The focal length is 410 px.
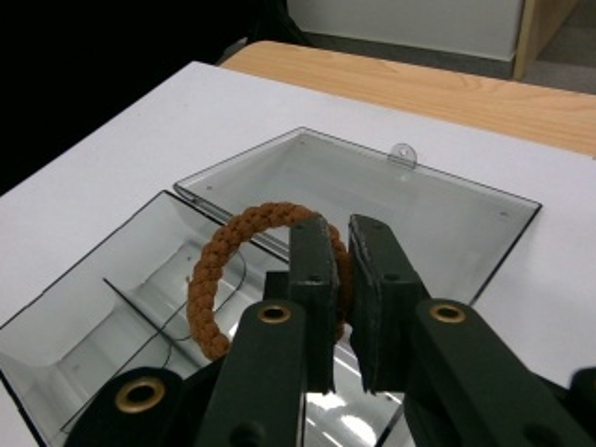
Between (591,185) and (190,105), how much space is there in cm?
33.5

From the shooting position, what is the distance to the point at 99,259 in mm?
229

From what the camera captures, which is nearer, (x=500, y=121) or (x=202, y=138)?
(x=500, y=121)

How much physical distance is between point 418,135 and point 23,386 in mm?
280

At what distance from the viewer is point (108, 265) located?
0.235 metres

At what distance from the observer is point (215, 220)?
22.2cm

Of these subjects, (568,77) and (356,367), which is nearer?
(356,367)

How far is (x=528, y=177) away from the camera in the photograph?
0.246m

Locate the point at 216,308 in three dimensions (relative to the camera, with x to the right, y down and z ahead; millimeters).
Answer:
(-46, 48, 230)

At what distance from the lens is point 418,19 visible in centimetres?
128.2

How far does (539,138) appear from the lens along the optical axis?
294 millimetres

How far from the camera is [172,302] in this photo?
0.801 feet

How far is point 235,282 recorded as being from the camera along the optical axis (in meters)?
0.239

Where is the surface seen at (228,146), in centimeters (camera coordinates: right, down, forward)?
(-5.9, -6.5, 34.0)

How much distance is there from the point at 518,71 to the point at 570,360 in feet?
4.319

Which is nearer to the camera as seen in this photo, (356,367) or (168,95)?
(356,367)

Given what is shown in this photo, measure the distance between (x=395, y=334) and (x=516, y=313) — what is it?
0.150 meters
